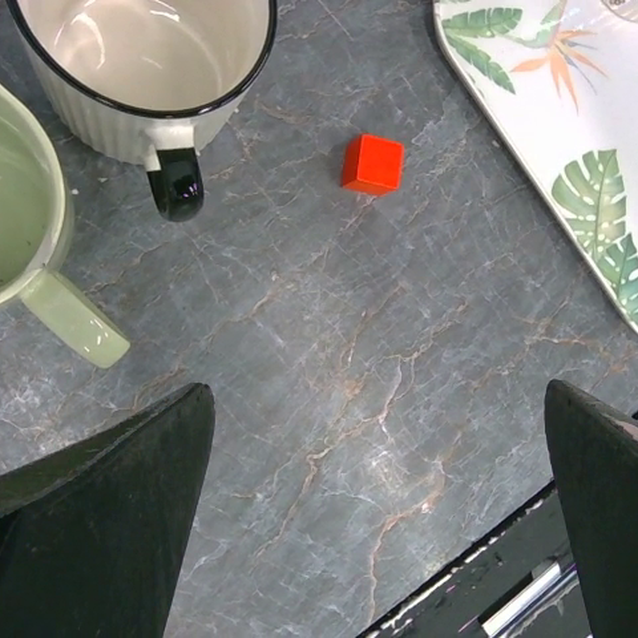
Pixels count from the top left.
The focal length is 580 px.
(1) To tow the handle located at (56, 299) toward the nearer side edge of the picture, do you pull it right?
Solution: no
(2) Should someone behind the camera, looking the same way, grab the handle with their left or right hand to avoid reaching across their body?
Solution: left
